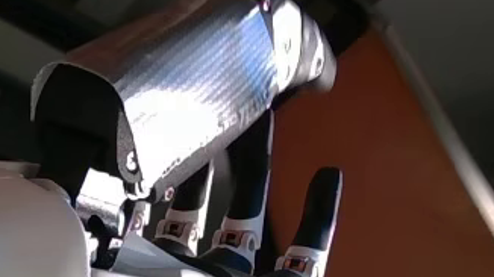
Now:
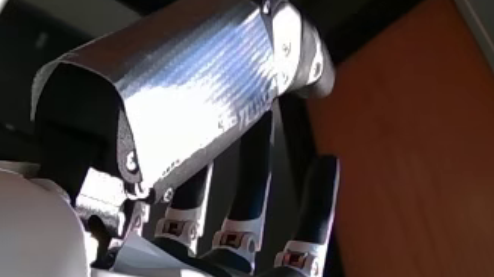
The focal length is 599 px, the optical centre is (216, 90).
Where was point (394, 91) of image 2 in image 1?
[335, 132]
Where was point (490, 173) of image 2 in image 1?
[426, 205]
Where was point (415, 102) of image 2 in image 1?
[355, 141]
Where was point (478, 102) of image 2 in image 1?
[411, 138]
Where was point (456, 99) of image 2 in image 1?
[392, 136]
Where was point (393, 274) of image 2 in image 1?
out of view
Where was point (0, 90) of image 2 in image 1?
out of view
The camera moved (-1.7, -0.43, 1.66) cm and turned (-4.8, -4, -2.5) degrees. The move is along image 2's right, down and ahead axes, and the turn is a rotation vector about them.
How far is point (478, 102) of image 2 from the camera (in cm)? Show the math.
In image 1: (411, 138)
Lens distortion: small
Corrected for the turn = (411, 138) rotated by (4.8, 4, 2.5) degrees = (456, 98)
Parallax in x = 456 − 478 = -22 px
Pixels from centre = 456 − 216 = 240 px
Depth = (focal length × move right − pixels from centre × move ahead) / parallax = (599 × (-1.7) − 240 × 1.66) / (-22) = (-1018.3 − 398.4) / (-22) = -1416.7 / (-22) = 64.4 cm
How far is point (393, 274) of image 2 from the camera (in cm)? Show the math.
In image 1: out of view, so can't triangulate
Estimated depth ≈ 64.0 cm
